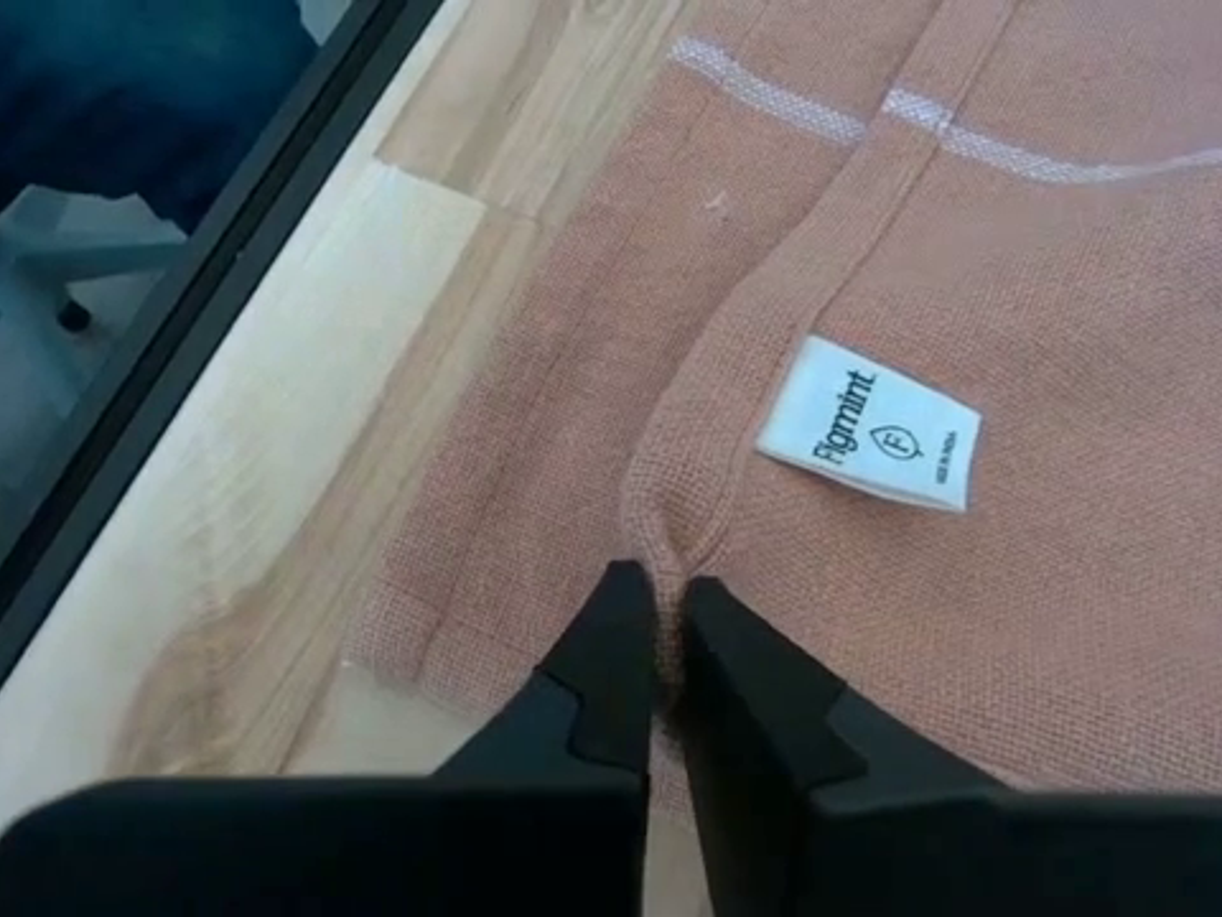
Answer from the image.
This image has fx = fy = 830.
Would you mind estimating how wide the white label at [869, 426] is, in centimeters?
3.4 cm
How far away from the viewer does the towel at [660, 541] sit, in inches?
4.9 in
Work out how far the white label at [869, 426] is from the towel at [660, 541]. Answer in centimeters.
4.2 cm
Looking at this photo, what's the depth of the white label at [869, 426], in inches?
5.4 in
